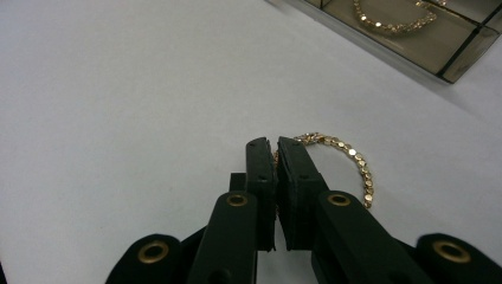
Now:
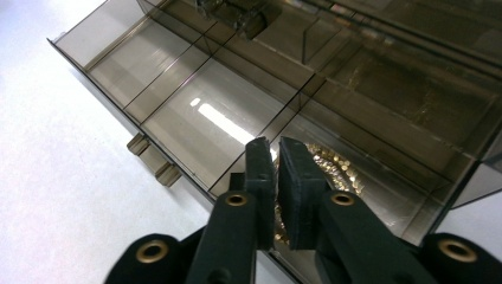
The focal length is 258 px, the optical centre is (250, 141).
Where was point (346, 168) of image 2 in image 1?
moved
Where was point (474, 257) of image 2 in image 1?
on the gripper
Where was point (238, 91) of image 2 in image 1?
out of view
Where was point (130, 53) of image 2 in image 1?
out of view
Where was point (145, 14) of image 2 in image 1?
out of view
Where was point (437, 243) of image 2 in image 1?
on the gripper
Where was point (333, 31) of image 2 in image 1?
out of view
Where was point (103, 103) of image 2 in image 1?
out of view
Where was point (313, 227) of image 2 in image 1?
on the gripper
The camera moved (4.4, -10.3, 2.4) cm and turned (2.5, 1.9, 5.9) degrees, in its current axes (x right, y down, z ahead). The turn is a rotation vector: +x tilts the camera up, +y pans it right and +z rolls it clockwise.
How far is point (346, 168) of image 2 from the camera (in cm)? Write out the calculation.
Match in image 1: it moved, so can't triangulate
Depth by eye ~ 11.5 cm
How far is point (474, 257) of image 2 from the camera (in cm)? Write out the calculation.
Match in image 1: it moves with the camera, so can't triangulate
Depth by eye ~ 5.0 cm
